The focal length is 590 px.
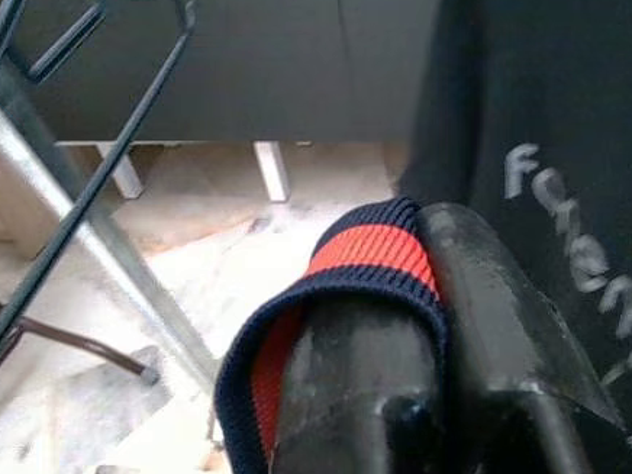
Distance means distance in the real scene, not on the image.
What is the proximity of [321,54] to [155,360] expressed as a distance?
619mm

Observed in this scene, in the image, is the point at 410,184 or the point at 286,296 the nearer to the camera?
the point at 286,296

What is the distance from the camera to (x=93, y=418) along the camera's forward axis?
3.211 feet

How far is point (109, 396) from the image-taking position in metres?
1.01

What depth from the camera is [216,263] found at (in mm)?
1259

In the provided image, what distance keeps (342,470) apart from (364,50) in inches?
38.78

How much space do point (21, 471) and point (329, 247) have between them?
102.5 centimetres

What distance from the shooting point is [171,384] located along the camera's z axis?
1021 mm

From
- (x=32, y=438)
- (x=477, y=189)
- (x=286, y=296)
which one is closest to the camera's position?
(x=286, y=296)

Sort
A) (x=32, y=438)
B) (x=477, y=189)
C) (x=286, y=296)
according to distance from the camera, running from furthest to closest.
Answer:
(x=32, y=438) → (x=477, y=189) → (x=286, y=296)

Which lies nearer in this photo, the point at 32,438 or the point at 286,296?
the point at 286,296

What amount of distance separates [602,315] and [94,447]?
85.4cm

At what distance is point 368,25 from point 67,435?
2.732ft

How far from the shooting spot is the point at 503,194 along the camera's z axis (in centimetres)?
37.3

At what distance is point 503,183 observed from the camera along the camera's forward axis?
14.57 inches

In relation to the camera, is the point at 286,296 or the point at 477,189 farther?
the point at 477,189

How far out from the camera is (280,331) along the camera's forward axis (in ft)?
0.22

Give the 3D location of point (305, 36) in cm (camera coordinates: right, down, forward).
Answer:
(-1.7, -33.4, 100.7)

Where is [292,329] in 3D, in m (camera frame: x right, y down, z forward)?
(-0.003, 0.011, 0.067)

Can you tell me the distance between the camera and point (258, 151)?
128.6 cm

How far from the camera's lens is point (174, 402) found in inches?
39.07

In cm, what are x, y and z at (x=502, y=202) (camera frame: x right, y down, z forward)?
(12.1, -2.2, 37.6)

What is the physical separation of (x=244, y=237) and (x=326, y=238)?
1.25 meters
